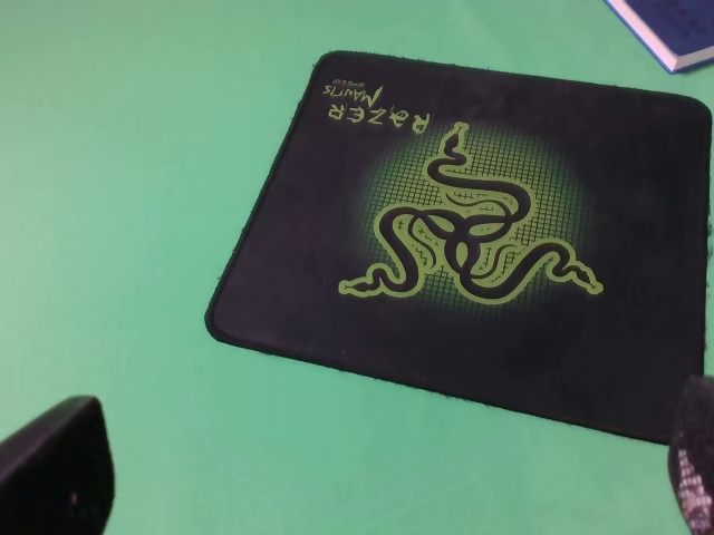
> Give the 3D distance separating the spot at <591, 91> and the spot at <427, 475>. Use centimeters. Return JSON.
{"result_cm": 29.1}
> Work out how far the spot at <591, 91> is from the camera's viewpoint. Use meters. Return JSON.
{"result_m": 0.475}
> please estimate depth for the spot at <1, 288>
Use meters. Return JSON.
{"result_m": 0.419}
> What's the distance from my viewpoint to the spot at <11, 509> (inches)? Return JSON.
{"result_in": 3.3}
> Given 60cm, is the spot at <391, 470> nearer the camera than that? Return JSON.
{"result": true}
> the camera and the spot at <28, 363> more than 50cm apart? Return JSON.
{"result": false}
